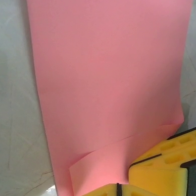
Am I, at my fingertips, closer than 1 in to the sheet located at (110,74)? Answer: No
